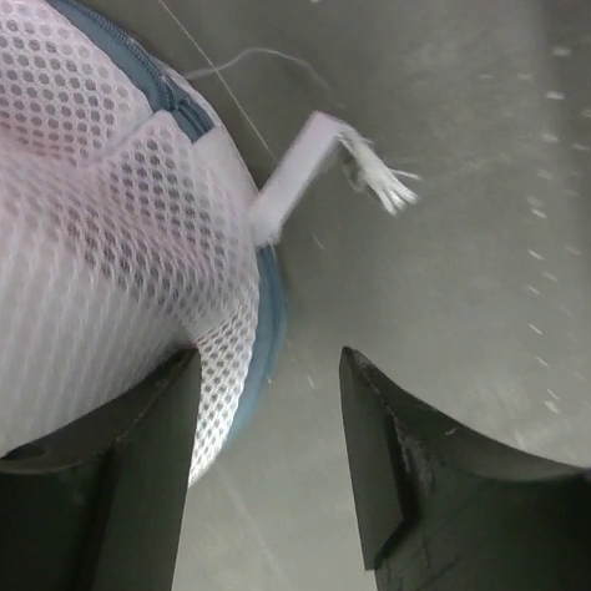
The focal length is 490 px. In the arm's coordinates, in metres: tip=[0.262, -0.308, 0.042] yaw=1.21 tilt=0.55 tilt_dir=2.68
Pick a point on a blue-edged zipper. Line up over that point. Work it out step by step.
Blue-edged zipper: pixel (162, 92)
Where the gripper would land: (265, 342)
Error right in the image ≈ -0.027 m
Error up in the image ≈ 0.077 m
Image right, in the arm's axes = (cos(yaw), sin(yaw)) = (cos(1.21), sin(1.21)) = (0.353, 0.936)
Image up, in the arm's axes = (-sin(yaw), cos(yaw)) = (-0.936, 0.353)
Move = error right × image right + error up × image up = -0.027 × (0.353, 0.936) + 0.077 × (-0.936, 0.353) = (-0.082, 0.002) m
Target = tip + move = (0.262, -0.308) + (-0.082, 0.002) = (0.180, -0.306) m
Distance to move = √((-0.082)² + 0.002²) = 0.082 m
Lined up to begin with (within 0.02 m)? 0.082 ≥ 0.02, so no
